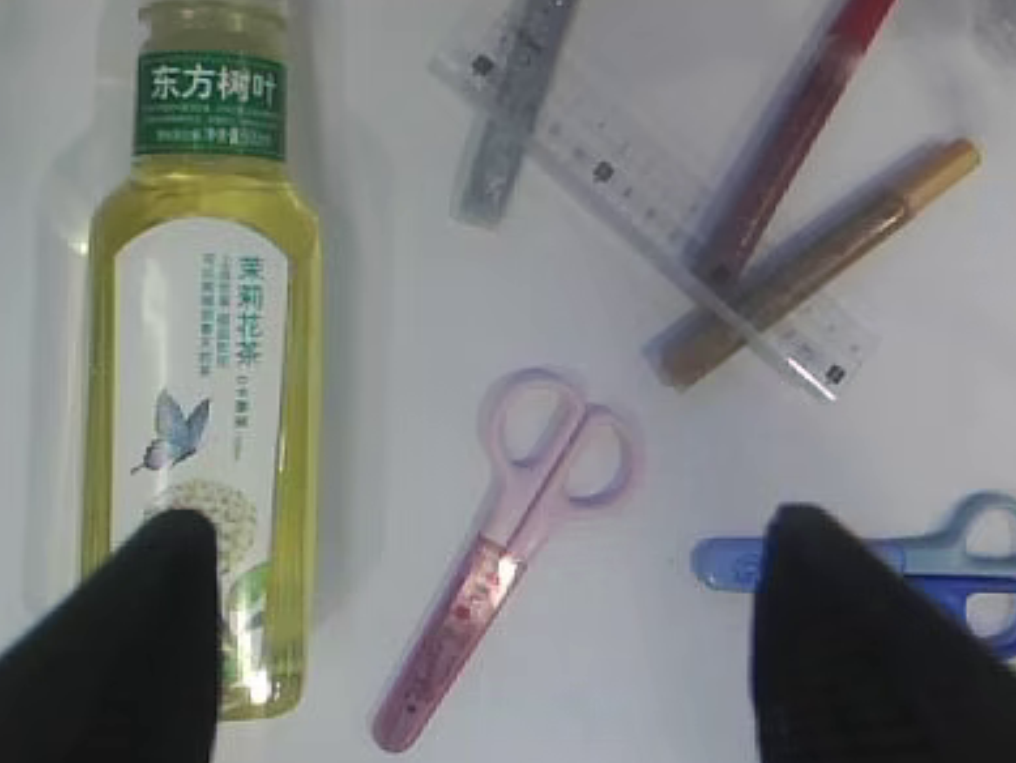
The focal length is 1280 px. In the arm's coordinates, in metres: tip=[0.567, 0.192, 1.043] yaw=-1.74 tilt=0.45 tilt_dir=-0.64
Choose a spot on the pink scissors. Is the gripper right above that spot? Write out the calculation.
Pink scissors: pixel (531, 497)
Going straight down, the gripper lands at: (301, 413)
Offset right in the picture ≈ 0.077 m
Offset up in the picture ≈ -0.033 m
Picture right, in the arm's axes = (cos(yaw), sin(yaw)) = (cos(-1.74), sin(-1.74)) = (-0.168, -0.986)
Picture up, in the arm's axes = (-sin(yaw), cos(yaw)) = (0.986, -0.168)
Move = offset right × picture right + offset up × picture up = 0.077 × (-0.168, -0.986) + (-0.033) × (0.986, -0.168) = (-0.045, -0.070) m
New position = tip + move = (0.567, 0.192) + (-0.045, -0.070) = (0.522, 0.122) m
Distance to move = √((-0.045)² + (-0.070)²) = 0.083 m
Lined up (within 0.02 m)? 0.083 ≥ 0.02, so no
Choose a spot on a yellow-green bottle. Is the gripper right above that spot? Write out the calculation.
Yellow-green bottle: pixel (207, 241)
Going straight down, the gripper lands at: (301, 413)
Offset right in the picture ≈ -0.025 m
Offset up in the picture ≈ 0.044 m
Picture right, in the arm's axes = (cos(yaw), sin(yaw)) = (cos(-1.74), sin(-1.74)) = (-0.168, -0.986)
Picture up, in the arm's axes = (-sin(yaw), cos(yaw)) = (0.986, -0.168)
Move = offset right × picture right + offset up × picture up = -0.025 × (-0.168, -0.986) + 0.044 × (0.986, -0.168) = (0.048, 0.017) m
New position = tip + move = (0.567, 0.192) + (0.048, 0.017) = (0.615, 0.209) m
Distance to move = √(0.048² + 0.017²) = 0.051 m
Lined up (within 0.02 m)? 0.051 ≥ 0.02, so no
